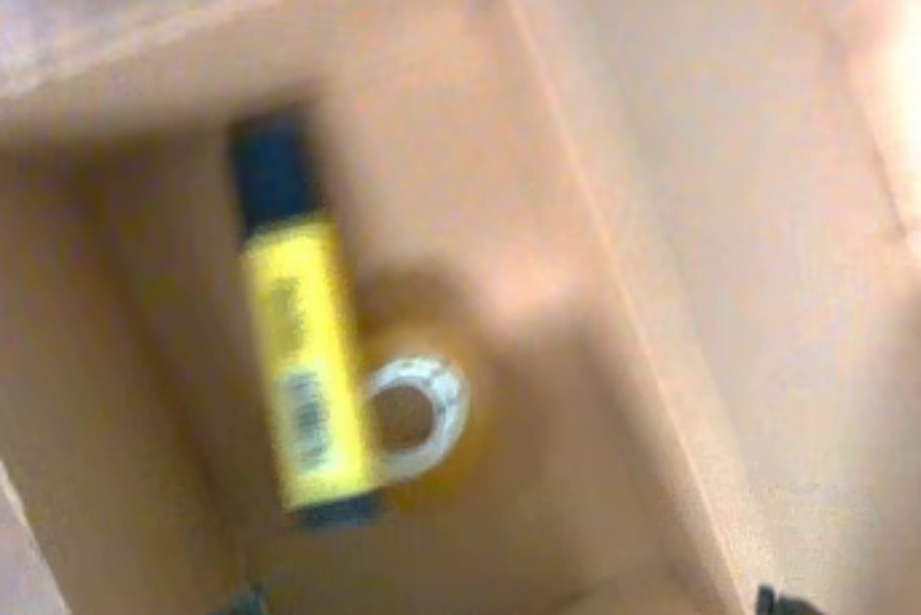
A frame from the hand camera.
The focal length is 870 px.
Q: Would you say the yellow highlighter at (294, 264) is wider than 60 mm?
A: No
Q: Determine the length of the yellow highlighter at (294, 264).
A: About 125 mm
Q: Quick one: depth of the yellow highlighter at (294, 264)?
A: About 252 mm
